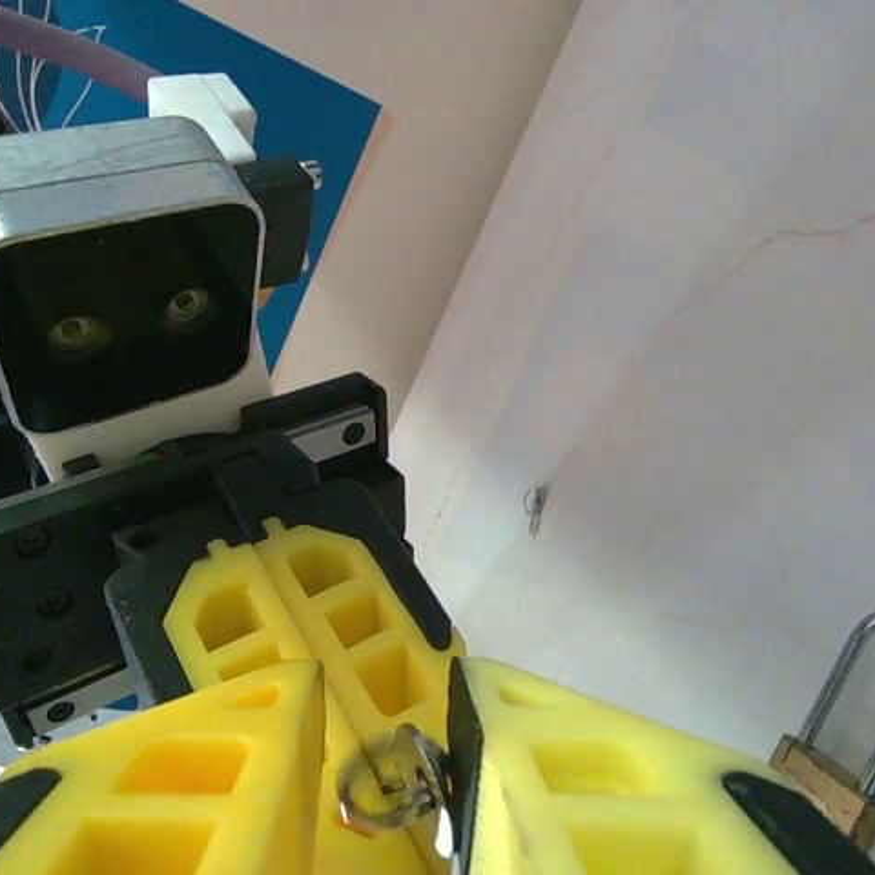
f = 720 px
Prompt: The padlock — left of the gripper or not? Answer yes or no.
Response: No.

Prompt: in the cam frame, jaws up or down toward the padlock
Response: down

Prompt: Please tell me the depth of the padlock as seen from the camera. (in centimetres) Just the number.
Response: 18.8

